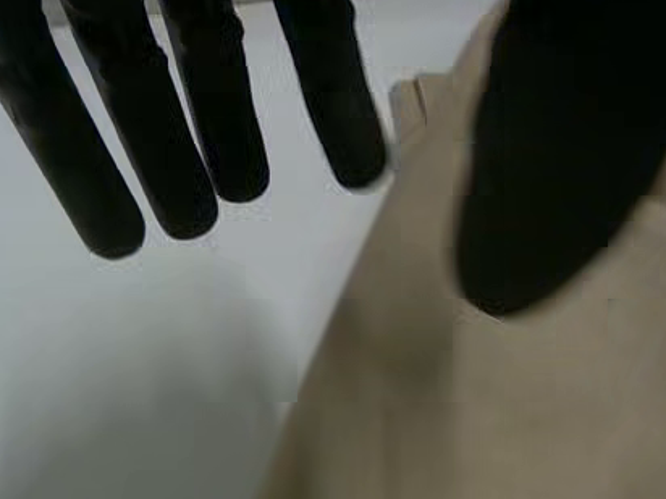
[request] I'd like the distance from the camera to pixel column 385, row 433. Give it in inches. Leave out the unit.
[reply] 8.2
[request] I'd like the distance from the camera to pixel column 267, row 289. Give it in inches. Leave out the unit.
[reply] 10.7
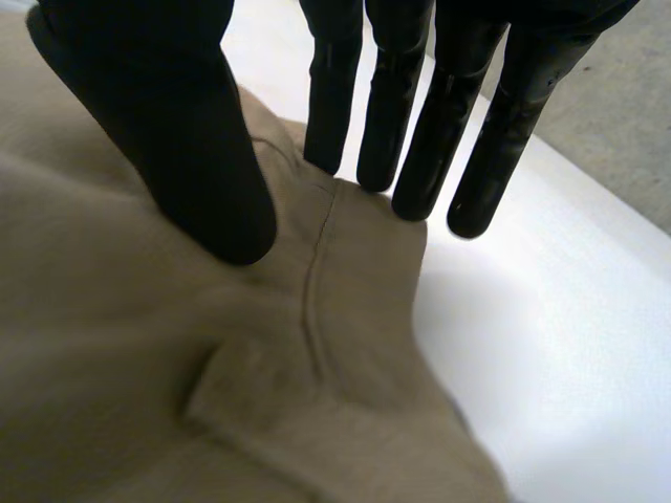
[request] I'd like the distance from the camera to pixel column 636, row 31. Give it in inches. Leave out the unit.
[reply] 19.0
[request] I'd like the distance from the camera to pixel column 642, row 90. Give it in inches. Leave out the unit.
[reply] 18.8
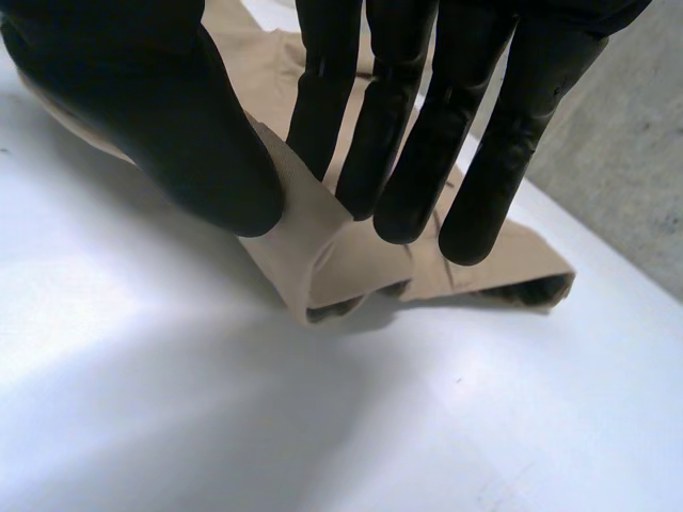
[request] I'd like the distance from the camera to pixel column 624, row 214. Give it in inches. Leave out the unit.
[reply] 23.6
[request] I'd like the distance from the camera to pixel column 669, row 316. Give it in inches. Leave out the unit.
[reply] 19.5
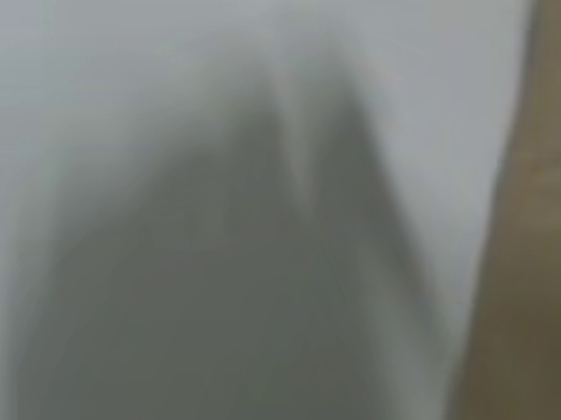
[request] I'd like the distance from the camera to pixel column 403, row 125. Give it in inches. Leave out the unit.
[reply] 9.1
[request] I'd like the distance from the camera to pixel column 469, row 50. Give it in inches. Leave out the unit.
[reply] 9.9
